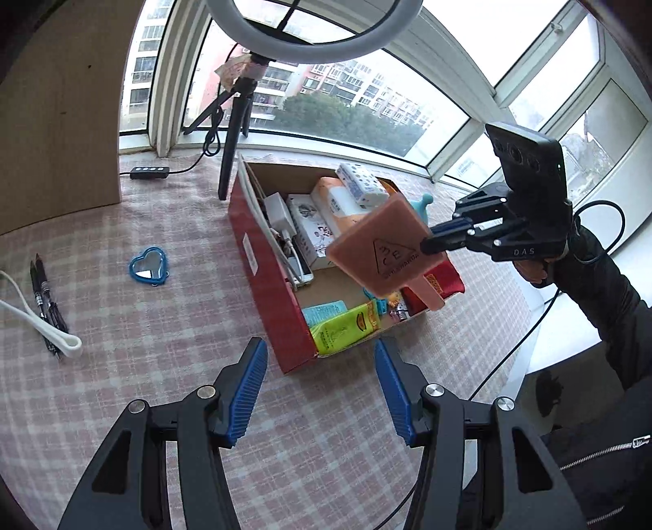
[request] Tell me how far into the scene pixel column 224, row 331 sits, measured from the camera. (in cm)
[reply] About 26.1 cm.
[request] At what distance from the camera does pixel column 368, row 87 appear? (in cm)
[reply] That's 46.0 cm.
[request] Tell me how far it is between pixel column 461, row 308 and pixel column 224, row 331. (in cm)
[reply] Just about 48.7 cm.
